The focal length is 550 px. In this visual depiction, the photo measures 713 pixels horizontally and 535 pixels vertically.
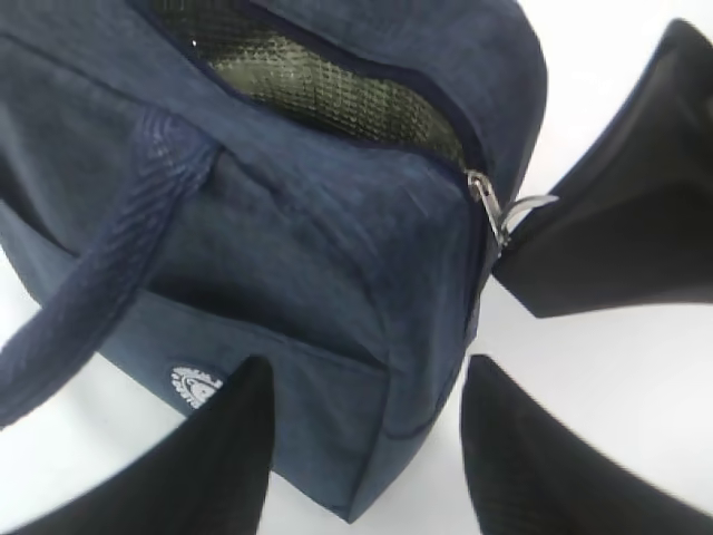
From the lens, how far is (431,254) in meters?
0.13

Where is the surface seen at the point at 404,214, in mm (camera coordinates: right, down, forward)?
(11, -8, 123)

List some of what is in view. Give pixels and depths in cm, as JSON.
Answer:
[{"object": "white round logo", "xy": [195, 387], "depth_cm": 20.2}]

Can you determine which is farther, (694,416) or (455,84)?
(694,416)

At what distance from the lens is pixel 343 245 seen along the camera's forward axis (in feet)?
0.37

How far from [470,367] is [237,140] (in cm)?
6.6

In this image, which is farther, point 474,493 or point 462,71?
point 462,71

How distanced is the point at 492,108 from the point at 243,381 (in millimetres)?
95

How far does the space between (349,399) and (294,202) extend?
0.07m

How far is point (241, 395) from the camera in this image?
3.80 inches

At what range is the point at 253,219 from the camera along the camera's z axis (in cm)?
11.3

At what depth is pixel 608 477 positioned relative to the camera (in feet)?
0.24

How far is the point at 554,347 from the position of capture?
28.5cm

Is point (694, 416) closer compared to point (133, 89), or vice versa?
point (133, 89)

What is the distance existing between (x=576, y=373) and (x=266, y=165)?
22.5cm

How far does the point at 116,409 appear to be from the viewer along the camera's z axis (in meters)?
0.27

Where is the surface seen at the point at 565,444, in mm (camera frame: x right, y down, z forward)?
(31, 29, 82)

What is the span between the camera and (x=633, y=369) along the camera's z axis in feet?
0.91
